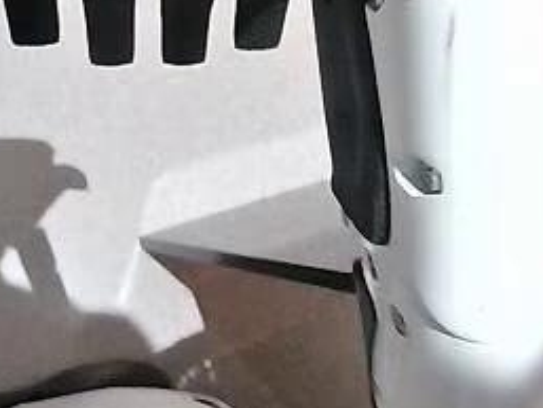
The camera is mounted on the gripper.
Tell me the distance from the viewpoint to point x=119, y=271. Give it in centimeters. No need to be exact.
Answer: approximately 56 centimeters
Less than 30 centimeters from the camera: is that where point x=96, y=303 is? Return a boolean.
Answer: false
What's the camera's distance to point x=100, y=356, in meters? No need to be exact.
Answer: approximately 0.55 meters
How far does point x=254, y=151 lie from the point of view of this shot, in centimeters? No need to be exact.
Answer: approximately 63 centimeters
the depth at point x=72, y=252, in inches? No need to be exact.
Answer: approximately 21 inches
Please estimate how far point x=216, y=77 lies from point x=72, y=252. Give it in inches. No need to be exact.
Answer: approximately 8 inches
